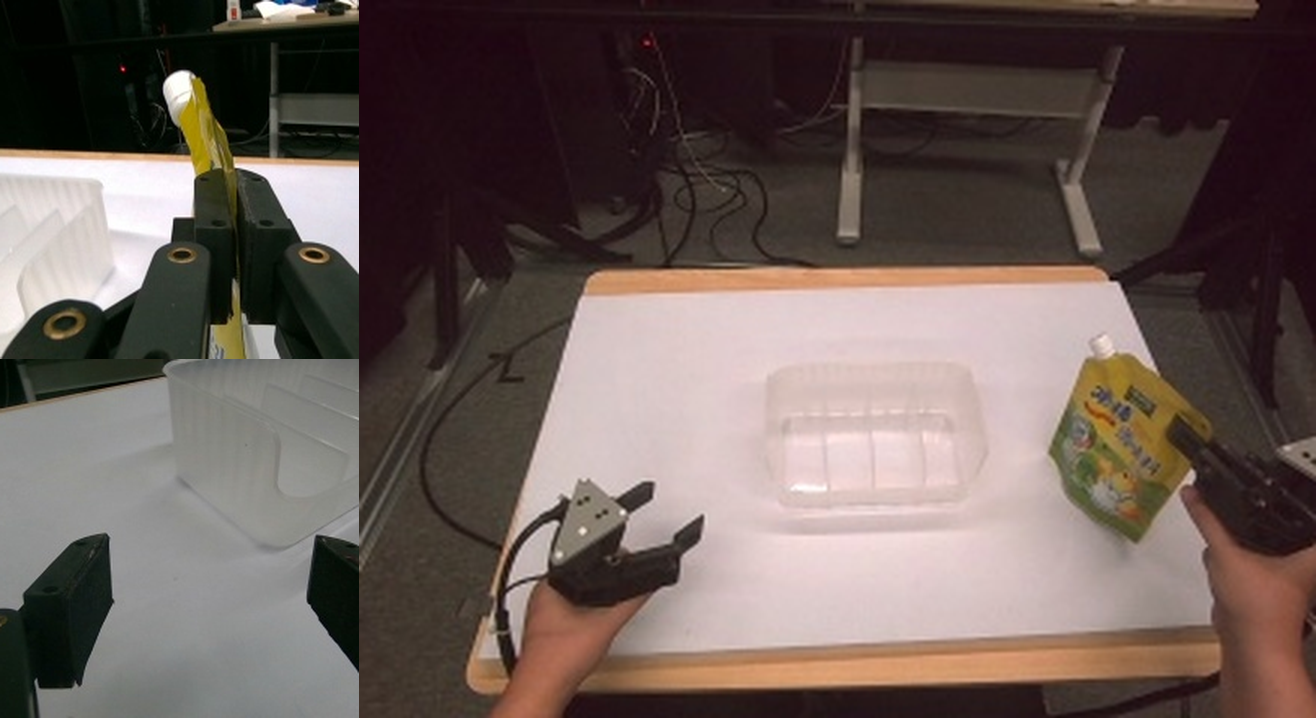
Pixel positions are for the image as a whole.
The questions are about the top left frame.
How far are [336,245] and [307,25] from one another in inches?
34.85

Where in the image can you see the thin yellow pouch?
[211, 137]

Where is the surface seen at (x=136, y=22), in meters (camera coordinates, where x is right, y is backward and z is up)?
(-0.227, -1.909, 0.837)

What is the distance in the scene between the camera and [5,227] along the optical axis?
359 mm

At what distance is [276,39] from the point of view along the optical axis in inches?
42.11

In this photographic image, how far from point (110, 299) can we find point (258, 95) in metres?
1.841

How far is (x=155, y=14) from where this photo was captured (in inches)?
77.11

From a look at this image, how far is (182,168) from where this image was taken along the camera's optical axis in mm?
528

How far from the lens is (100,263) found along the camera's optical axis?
1.069ft

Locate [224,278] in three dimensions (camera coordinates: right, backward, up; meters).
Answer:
(0.010, -0.081, -0.023)

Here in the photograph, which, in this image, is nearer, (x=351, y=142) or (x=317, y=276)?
(x=317, y=276)

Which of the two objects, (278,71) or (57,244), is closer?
(57,244)

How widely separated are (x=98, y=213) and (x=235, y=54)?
1.816m

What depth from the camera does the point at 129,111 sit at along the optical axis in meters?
1.870

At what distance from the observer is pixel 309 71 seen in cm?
175.6

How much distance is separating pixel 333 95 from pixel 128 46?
934mm

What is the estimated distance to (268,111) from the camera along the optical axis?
200.5 cm

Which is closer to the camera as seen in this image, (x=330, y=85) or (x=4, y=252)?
(x=4, y=252)
